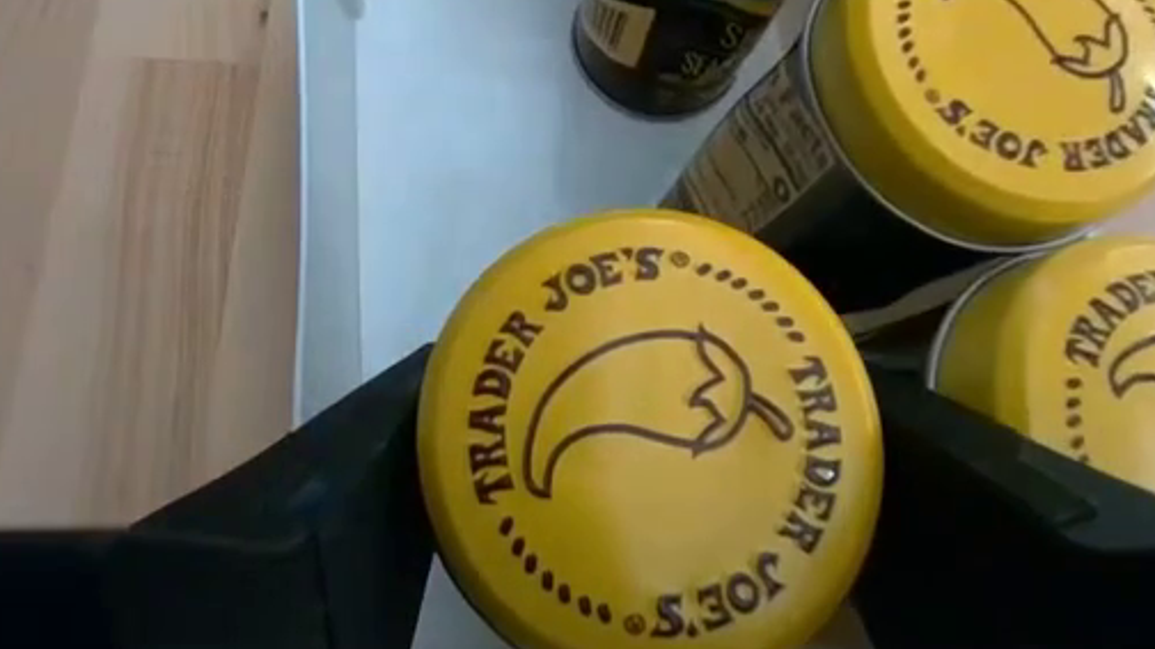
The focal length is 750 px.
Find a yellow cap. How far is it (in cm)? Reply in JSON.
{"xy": [651, 448], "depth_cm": 6.9}
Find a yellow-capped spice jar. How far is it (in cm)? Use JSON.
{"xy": [1110, 345], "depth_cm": 7.9}
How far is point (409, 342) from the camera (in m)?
0.182
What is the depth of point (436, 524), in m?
0.069
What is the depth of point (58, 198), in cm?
18.8
